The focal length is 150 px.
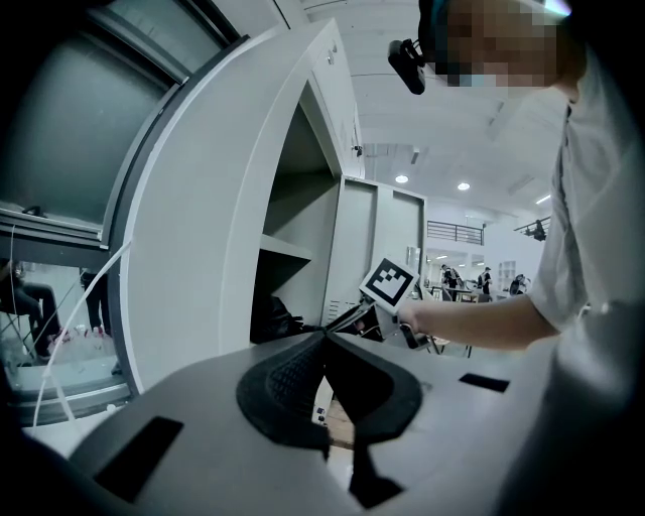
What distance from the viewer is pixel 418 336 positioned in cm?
21.9

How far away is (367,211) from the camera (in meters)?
0.37

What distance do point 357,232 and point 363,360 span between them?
32.9 cm

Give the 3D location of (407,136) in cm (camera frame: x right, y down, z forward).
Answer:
(105.7, -152.0, 145.6)

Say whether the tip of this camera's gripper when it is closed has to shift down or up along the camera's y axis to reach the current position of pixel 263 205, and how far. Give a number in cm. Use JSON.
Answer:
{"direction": "up", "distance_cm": 9.5}

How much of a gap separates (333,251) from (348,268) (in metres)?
0.06

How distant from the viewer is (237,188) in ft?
0.29

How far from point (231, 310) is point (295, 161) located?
1.250 ft

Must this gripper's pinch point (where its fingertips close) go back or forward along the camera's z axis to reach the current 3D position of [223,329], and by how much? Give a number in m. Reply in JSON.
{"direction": "back", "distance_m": 0.024}

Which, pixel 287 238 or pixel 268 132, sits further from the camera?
pixel 287 238

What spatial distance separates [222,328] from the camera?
8.5 cm

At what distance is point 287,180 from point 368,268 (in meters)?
0.35

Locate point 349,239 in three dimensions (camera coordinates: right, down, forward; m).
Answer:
(0.065, -0.046, 0.370)

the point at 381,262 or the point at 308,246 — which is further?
the point at 308,246

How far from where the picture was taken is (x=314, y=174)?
0.40 meters

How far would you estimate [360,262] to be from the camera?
0.37 m

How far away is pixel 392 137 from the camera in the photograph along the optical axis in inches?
59.99

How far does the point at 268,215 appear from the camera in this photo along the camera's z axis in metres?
0.44

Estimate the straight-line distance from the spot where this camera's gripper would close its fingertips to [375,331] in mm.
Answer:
149

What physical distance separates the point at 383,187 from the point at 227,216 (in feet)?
1.29

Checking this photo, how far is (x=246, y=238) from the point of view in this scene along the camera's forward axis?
3.95 inches

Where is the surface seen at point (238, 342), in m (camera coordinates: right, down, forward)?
(-0.065, 0.065, 0.100)

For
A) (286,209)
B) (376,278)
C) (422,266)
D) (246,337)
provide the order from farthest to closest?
(286,209) > (422,266) > (376,278) > (246,337)

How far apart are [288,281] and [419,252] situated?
1.202ft

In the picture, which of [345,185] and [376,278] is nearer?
[376,278]

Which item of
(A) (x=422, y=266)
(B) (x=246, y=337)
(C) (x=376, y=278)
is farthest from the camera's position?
(A) (x=422, y=266)

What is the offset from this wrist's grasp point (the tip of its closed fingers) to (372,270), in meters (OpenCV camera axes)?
(0.065, -0.035, 0.108)
